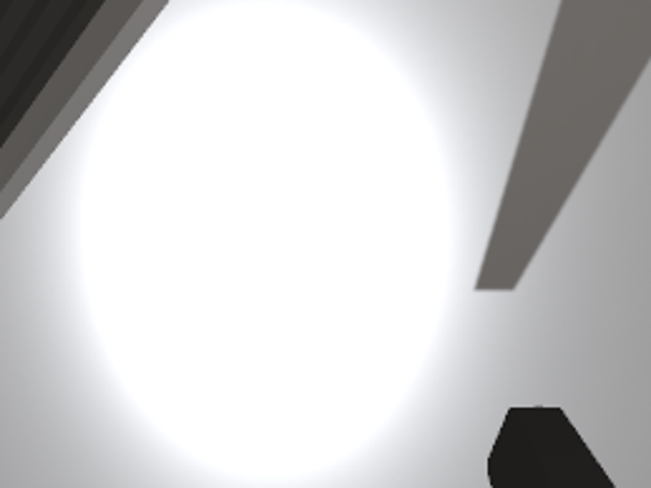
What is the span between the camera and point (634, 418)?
0.465ft

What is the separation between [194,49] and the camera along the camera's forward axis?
3.57 inches

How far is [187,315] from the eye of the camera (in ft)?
0.379

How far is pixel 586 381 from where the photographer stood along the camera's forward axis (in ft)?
0.440

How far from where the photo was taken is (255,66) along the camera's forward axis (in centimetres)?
9.3

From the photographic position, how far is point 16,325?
113 mm

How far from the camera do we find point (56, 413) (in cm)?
12.6

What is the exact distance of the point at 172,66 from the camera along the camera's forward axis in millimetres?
91
